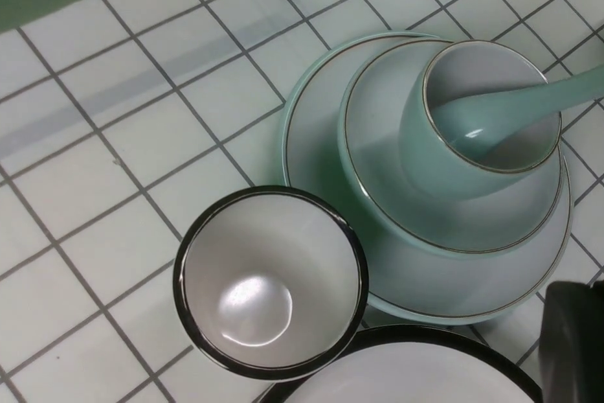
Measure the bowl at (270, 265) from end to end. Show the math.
Actual size ≈ 7.5 cm
Endpoints: (178, 251), (362, 313)
Apparent size = √((362 - 178)² + (313 - 251)²) = 194 px
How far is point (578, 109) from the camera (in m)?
0.409
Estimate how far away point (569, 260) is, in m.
0.360
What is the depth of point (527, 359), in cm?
32.7
